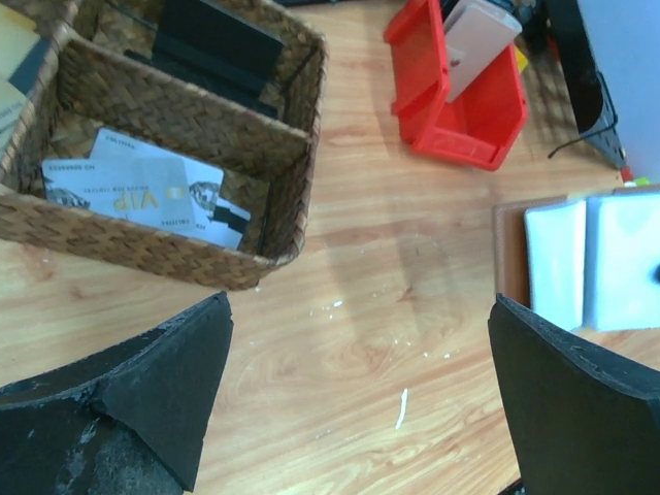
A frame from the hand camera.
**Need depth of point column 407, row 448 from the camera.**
Somewhere near 37.0 cm.

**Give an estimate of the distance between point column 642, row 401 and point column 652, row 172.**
Just about 80.9 cm.

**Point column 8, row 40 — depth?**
That's 30.0 cm.

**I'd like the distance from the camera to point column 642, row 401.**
Maybe 6.5 cm.

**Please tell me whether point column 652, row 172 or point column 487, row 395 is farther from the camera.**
Point column 652, row 172 is the farther one.

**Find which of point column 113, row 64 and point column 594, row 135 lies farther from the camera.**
That would be point column 594, row 135.

